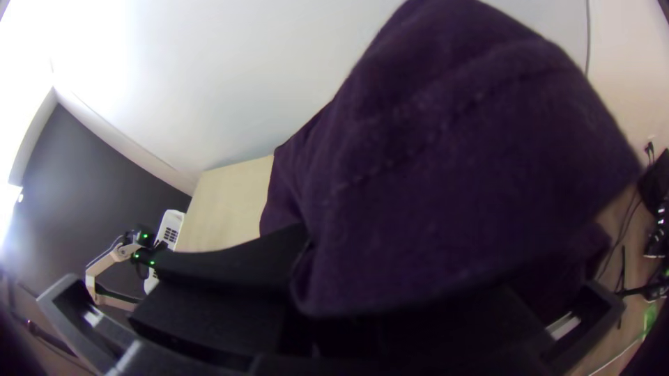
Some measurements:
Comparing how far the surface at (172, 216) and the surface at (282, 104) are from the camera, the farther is the surface at (172, 216).
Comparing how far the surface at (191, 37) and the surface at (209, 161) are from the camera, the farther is the surface at (209, 161).
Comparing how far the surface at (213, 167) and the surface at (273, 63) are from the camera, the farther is the surface at (213, 167).
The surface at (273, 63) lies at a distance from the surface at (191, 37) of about 22.1 cm.
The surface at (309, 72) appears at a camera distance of 49.6 cm.
